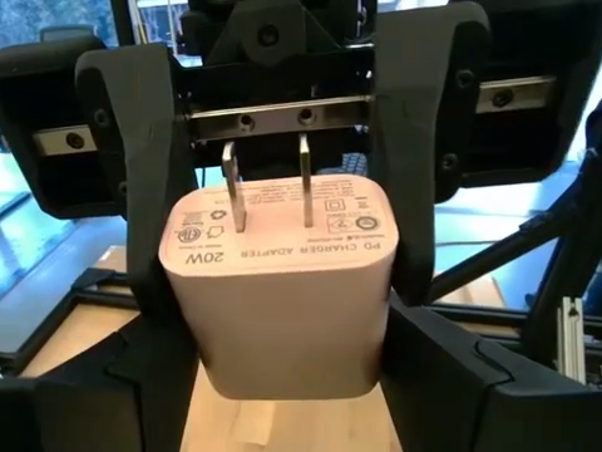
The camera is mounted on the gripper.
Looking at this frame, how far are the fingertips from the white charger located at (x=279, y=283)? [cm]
4.3 cm

